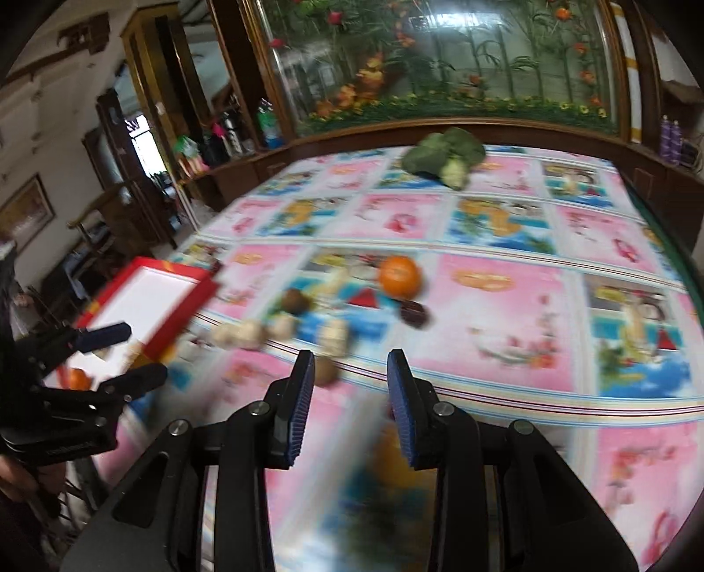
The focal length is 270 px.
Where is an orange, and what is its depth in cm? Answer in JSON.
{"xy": [399, 275], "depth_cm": 20.6}
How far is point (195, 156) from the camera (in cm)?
157.7
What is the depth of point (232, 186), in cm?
158.8
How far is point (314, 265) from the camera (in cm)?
29.7
